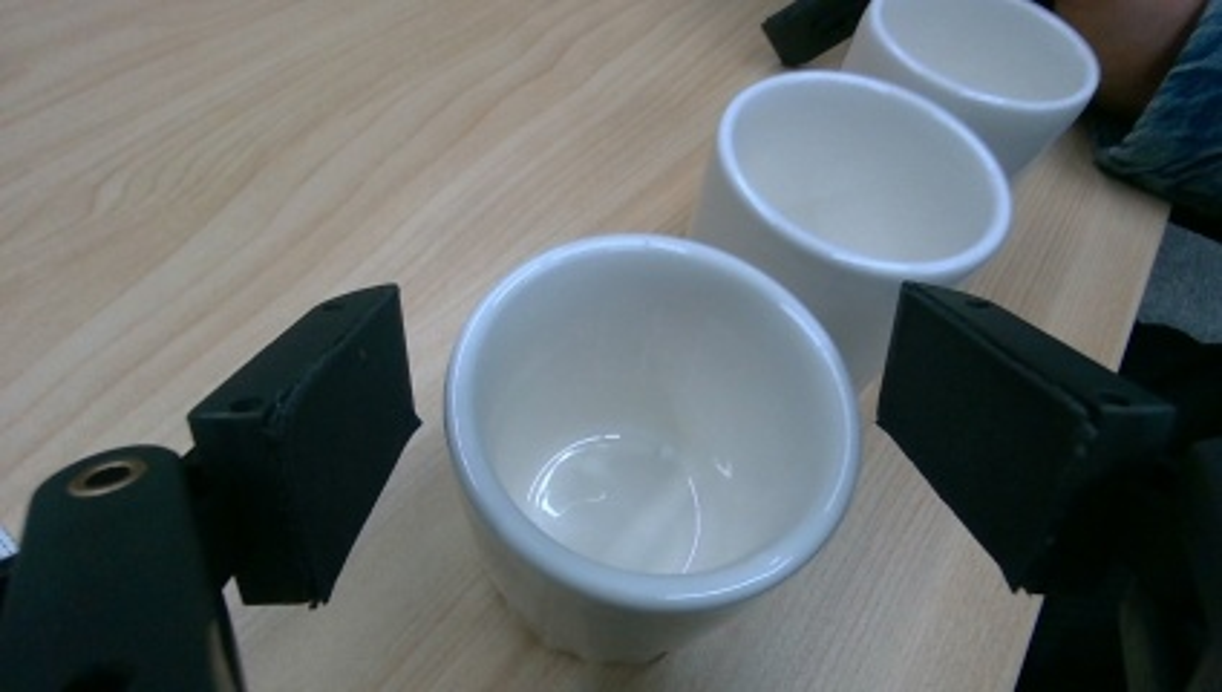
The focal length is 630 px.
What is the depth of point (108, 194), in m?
0.193
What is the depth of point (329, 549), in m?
0.077
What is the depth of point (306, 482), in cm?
7.2
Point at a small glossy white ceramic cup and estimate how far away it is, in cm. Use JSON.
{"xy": [649, 399], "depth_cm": 14.3}
